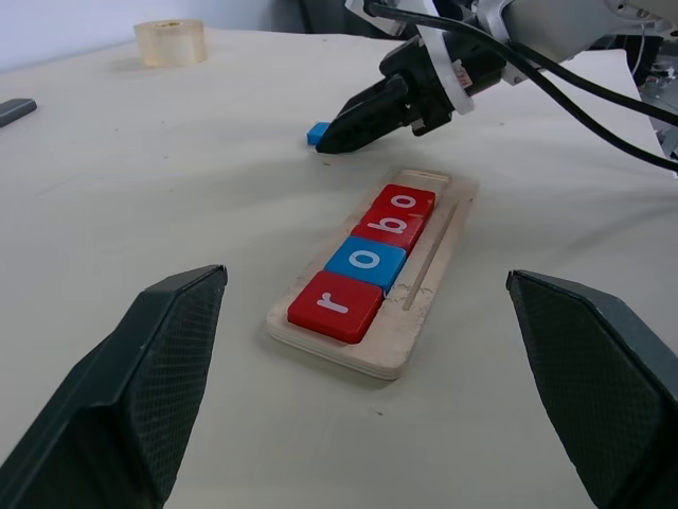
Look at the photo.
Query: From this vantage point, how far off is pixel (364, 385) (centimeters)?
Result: About 17 cm.
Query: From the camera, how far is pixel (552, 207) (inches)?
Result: About 11 in.
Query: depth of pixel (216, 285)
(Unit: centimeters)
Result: About 10 cm.
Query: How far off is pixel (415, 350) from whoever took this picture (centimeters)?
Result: About 18 cm.
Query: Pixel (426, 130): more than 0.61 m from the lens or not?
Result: No.
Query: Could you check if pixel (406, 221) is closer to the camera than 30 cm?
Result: Yes.
